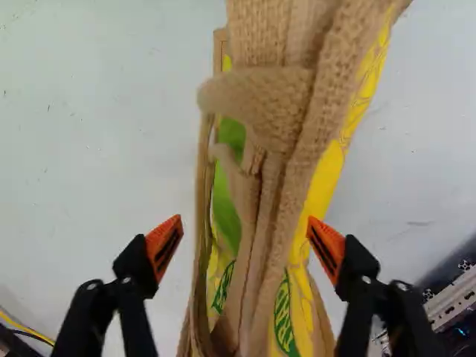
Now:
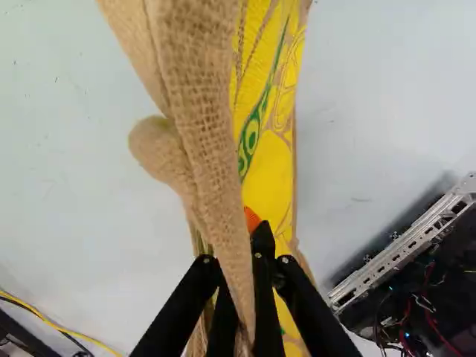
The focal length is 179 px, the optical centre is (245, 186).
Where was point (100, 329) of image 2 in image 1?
out of view
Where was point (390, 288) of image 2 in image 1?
[461, 331]
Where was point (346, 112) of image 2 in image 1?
[403, 117]
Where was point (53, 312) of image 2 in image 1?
hidden
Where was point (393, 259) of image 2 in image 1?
[466, 298]
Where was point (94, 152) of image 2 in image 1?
[96, 186]
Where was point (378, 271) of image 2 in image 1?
[445, 313]
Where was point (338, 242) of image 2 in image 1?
[391, 275]
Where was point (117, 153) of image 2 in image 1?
[121, 186]
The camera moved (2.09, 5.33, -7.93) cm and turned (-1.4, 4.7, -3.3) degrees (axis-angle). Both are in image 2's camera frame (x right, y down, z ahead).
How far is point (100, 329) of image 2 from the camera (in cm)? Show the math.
In image 1: out of view, so can't triangulate
Depth by eye ≈ 71.9 cm
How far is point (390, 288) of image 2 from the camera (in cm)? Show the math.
In image 1: (461, 331)
Lens distortion: too large to triangulate
Depth by eye ≈ 46.9 cm
